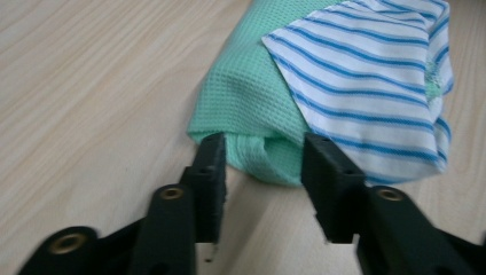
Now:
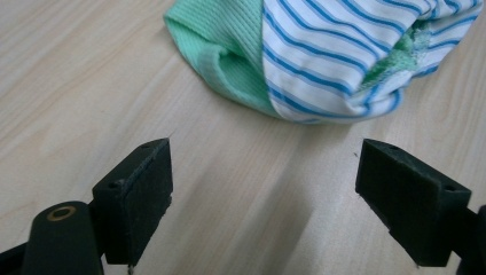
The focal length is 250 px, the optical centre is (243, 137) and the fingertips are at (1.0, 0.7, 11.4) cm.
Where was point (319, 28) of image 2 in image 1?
[348, 89]
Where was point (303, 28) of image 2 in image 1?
[334, 94]
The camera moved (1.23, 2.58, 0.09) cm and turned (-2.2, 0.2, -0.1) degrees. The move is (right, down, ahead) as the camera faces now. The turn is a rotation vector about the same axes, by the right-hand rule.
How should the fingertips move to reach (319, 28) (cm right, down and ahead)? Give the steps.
In image 1: (348, 89)
Lens distortion: small
Without the rotation = (348, 89) rotated by (2.2, -0.2, 0.1) degrees = (348, 79)
Parallax in y = 79 - 28 = 51 px
Pixels from centre = 79 - 137 = -58 px
Depth = (focal length * move down - pixels from centre * move ahead) / parallax = (250 * 2.58 - (-58) * 0.09) / 51 = (645 - (-5.22)) / 51 = 650.22 / 51 = 12.7 cm
Right of the camera = (x - centre x) * depth / focal length = (319 - 243) * 12.7 / 250 = 3.9 cm
Down from the camera = (y - centre y) * depth / focal length = (28 - 137) * 12.7 / 250 = -5.5 cm
Offset = (right, down, depth) - fingertips = (3.9, -5.5, 12.7) - (1.0, 0.7, 11.4) = (2.9, -6.2, 1.3) cm
If I closed now, would that point be between the fingertips? no
